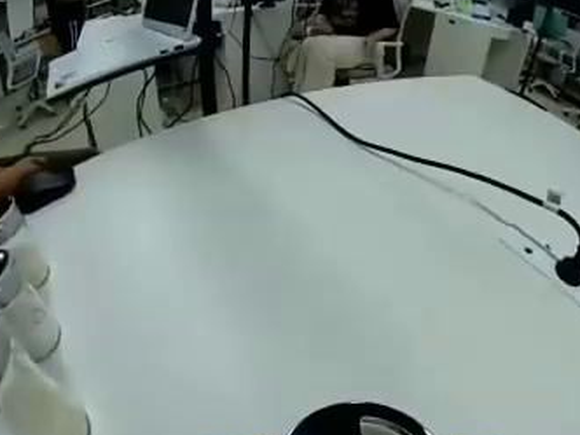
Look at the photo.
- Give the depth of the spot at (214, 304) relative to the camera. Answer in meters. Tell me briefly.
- The spot at (214, 304) lies at roughly 0.293 meters from the camera.
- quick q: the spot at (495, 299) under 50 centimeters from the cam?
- yep
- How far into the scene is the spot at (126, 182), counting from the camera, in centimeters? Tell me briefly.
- The camera sees the spot at (126, 182) at a depth of 44.7 centimeters.
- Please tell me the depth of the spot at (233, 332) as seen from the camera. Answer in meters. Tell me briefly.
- Measured from the camera, the spot at (233, 332) is 0.271 meters away.
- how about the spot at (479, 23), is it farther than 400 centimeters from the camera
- nope
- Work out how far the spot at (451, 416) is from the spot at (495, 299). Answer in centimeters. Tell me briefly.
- The distance from the spot at (451, 416) to the spot at (495, 299) is 13.0 centimeters.
